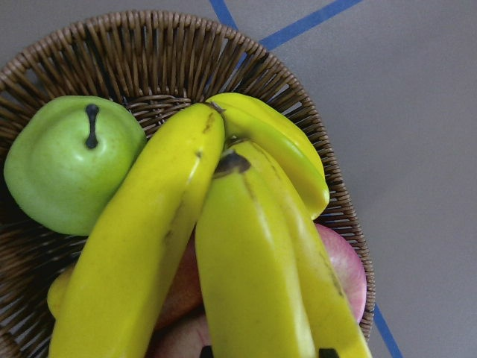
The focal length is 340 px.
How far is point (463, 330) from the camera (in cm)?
36.5
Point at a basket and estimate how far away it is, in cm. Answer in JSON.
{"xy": [134, 45], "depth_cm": 20.8}
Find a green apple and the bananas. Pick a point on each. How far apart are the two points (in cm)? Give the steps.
Green apple: pixel (67, 160), depth ≈ 14.5 cm
Bananas: pixel (245, 253), depth ≈ 13.3 cm
Gap in the image plane ≈ 8.3 cm
Depth gap = 14.5 − 13.3 = 1.2 cm
Total distance = √(gap in the image plane² + depth gap²) = √(8.3² + 1.2²) = 8.4 cm
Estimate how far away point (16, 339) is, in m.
0.185
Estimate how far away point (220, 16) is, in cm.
25.4
